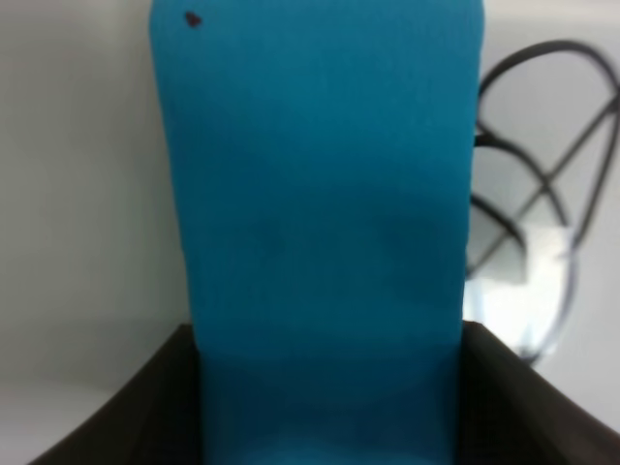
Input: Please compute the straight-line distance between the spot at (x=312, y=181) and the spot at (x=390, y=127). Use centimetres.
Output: around 1.6 centimetres
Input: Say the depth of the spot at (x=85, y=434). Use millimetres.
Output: around 90 millimetres
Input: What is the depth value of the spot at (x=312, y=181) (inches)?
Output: around 4.0 inches
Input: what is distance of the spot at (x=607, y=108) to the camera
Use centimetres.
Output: around 12.6 centimetres
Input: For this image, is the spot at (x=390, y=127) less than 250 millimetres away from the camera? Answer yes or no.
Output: yes
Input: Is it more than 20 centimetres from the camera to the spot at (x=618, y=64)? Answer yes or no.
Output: no
